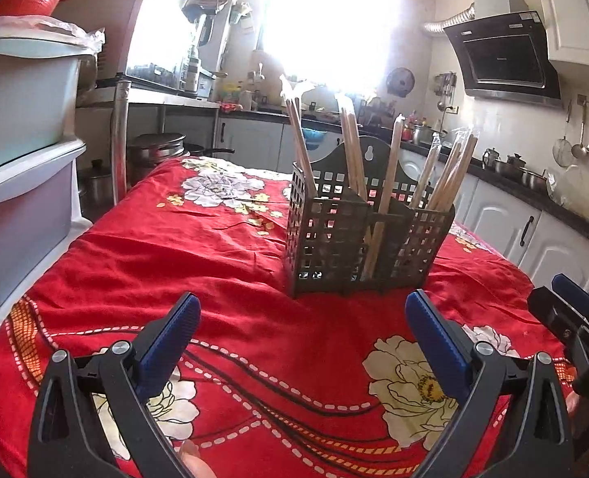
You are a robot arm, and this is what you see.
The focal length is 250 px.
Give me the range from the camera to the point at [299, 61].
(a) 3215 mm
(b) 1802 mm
b
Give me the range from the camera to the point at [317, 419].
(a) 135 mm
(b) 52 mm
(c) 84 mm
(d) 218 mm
a
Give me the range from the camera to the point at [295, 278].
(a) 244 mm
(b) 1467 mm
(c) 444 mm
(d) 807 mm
a
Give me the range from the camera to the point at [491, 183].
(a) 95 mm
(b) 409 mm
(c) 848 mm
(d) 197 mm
c
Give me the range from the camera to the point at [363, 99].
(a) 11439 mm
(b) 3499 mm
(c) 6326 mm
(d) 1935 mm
d
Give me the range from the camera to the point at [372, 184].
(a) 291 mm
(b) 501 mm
a
